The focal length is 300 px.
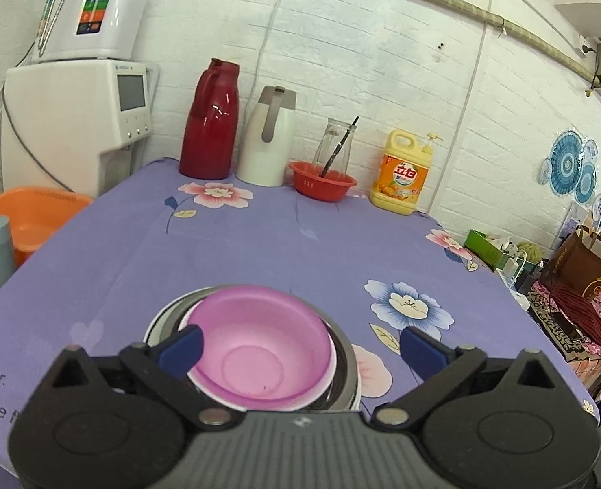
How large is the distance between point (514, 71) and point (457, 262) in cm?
80.8

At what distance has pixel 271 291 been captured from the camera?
242 mm

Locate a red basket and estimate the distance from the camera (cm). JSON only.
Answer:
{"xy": [322, 181], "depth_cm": 71.2}

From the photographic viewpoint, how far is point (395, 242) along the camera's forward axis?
0.63 m

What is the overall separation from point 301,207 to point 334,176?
151 mm

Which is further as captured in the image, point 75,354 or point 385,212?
point 385,212

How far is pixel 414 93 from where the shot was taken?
0.81m

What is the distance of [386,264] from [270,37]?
2.243 feet

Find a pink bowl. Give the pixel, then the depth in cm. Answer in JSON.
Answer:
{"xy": [261, 350], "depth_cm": 22.9}

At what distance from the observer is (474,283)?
0.55m

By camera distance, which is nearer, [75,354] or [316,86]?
[75,354]

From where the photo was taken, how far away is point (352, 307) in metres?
0.38

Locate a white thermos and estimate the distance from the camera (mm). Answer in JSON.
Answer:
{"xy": [267, 139], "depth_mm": 671}

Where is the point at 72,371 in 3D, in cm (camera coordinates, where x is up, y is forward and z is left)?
(-3.8, 6.8, 7.1)

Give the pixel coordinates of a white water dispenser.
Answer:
[80, 114]

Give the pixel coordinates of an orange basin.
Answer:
[27, 220]

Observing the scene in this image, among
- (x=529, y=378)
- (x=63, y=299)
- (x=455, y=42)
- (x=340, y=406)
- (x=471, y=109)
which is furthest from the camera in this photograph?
(x=471, y=109)

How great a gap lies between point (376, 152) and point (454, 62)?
42.5 centimetres

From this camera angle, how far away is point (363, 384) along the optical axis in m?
0.27

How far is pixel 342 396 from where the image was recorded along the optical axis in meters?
0.18

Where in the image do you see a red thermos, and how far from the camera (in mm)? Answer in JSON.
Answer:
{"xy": [210, 122], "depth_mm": 660}

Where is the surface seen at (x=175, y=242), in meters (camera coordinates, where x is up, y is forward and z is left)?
(0.004, 0.408, 0.179)

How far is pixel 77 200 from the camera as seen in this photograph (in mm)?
594
